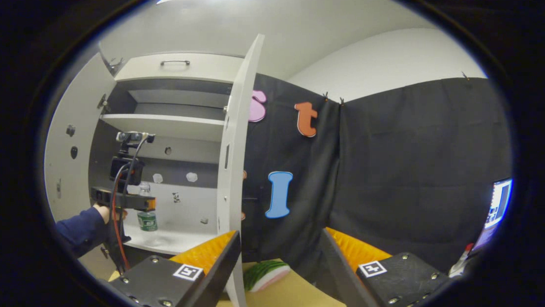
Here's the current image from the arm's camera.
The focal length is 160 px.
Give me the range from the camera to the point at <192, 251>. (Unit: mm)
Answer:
87 mm.
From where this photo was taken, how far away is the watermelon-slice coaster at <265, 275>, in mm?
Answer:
435 mm.
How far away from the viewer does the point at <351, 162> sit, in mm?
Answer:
931 mm.
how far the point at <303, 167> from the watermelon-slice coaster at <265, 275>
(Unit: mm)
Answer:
682 mm.
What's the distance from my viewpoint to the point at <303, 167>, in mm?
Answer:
918 mm.
